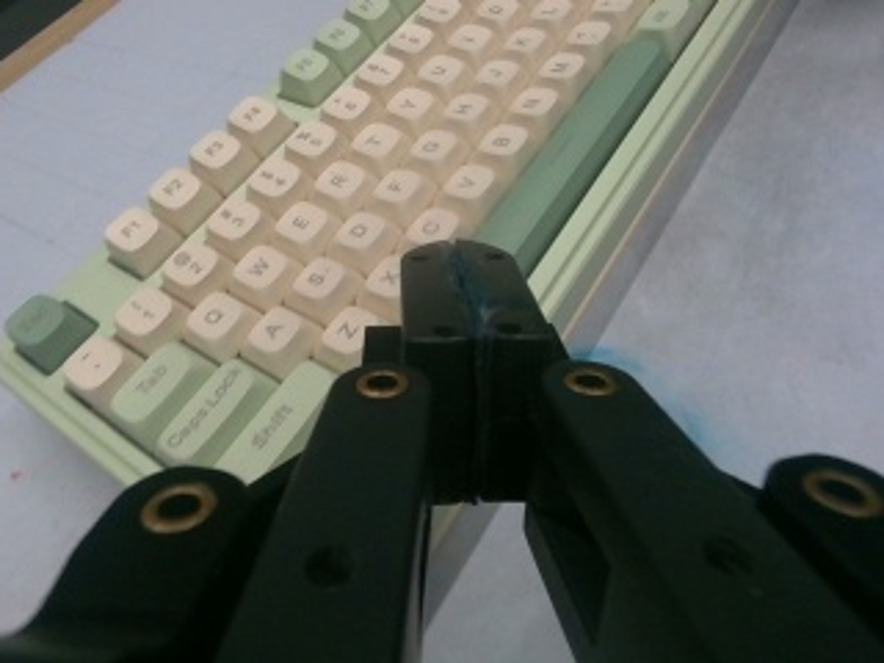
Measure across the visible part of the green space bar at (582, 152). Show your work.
Physical span ≈ 1.7 cm
Edge pixels: (553, 132), (600, 165)
Span in the image = √((600 - 553)² + (165 - 132)²) = 57 px
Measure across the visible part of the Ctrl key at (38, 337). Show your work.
Physical span ≈ 1.9 cm
Edge pixels: (21, 355), (70, 306)
Span in the image = √((70 - 21)² + (355 - 306)²) = 69 px
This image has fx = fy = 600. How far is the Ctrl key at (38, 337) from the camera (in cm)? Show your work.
Distance from the camera = focal length × physical span / span in the image = 600 × 1.9 / 69 = 16.5 cm
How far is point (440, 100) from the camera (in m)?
0.198
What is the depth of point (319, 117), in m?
0.210
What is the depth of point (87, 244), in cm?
24.8
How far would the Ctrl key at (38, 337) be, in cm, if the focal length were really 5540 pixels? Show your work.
Distance from the camera = focal length × physical span / span in the image = 5540 × 1.9 / 69 = 152.6 cm
